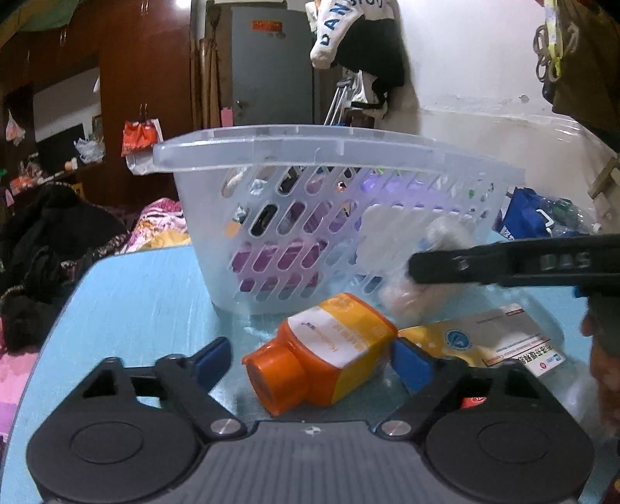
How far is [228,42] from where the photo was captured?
6.202 feet

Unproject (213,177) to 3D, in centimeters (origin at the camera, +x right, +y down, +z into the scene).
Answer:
(-5.5, -5.6, 15.2)

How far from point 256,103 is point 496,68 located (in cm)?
214.2

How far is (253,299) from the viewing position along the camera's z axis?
0.712ft

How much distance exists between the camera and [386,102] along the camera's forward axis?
4.192 ft

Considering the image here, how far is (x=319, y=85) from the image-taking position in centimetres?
235.8

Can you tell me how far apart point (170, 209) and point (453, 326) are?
1.218 meters

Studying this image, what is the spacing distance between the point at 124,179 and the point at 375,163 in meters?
2.512

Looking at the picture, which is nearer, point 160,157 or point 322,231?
point 160,157

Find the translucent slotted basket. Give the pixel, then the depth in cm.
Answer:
(337, 155), 14.8 cm

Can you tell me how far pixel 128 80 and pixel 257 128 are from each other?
7.600ft

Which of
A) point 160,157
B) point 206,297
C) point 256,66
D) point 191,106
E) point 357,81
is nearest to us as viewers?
point 160,157

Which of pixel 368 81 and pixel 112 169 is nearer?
pixel 368 81

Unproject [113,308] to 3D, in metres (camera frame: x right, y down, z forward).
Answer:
(-0.182, 0.030, 0.221)

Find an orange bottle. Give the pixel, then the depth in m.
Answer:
[326,357], 0.136 m

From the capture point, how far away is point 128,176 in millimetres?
1952

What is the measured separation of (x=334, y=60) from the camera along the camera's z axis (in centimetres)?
100.2

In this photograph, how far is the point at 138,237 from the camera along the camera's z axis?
0.914 metres

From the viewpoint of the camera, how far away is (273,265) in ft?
0.658

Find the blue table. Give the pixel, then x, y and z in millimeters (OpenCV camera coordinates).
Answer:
[136, 295], at (-165, 18, 238)
